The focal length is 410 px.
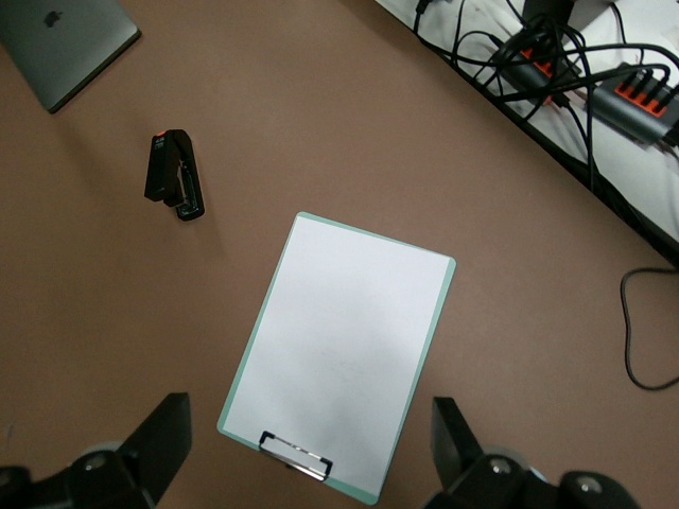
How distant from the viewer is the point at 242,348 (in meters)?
0.546

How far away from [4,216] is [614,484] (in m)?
0.867

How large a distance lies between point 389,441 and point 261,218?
33.4cm

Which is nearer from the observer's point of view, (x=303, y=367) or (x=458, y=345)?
(x=458, y=345)

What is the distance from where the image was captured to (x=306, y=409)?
20.05 inches

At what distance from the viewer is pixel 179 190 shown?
22.01 inches

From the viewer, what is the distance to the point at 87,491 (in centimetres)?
9.5

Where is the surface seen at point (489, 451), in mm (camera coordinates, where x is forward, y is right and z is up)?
(459, 166, -220)

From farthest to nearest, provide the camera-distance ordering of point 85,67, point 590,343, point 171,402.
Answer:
1. point 85,67
2. point 590,343
3. point 171,402

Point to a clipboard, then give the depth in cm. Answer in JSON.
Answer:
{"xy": [340, 356], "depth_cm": 51.4}

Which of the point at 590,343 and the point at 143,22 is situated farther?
the point at 143,22

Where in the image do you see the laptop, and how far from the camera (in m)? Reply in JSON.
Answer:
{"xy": [63, 42], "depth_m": 0.716}

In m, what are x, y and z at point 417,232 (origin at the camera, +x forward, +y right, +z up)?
(0.526, 0.096, 0.030)

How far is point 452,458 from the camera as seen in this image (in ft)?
0.393

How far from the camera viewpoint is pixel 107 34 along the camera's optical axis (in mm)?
698

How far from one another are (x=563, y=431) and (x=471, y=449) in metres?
0.415

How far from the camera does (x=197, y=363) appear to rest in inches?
21.85

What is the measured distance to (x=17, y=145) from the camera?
2.314 feet

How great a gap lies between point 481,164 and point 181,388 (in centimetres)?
49.5
